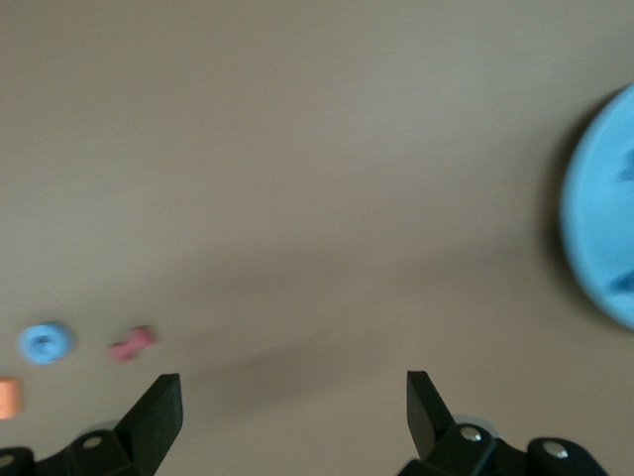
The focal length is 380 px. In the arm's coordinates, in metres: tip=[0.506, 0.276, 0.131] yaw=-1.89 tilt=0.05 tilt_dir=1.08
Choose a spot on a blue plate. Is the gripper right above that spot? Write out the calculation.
Blue plate: at (597, 193)
Spot straight below the gripper: (313, 297)
Error right in the image: about 0.211 m
Error up in the image: about 0.078 m
Image right, in the arm's axes = (cos(yaw), sin(yaw)) = (cos(-1.89), sin(-1.89)) = (-0.314, -0.949)
Image up, in the arm's axes = (-sin(yaw), cos(yaw)) = (0.949, -0.314)
Move = error right * image right + error up * image up = 0.211 * (-0.314, -0.949) + 0.078 * (0.949, -0.314) = (0.008, -0.225) m
New position = tip + move = (0.506, 0.276) + (0.008, -0.225) = (0.514, 0.051) m
Distance to move = sqrt(0.008^2 + (-0.225)^2) = 0.225 m
Lined up (within 0.02 m)? 0.225 >= 0.02, so no
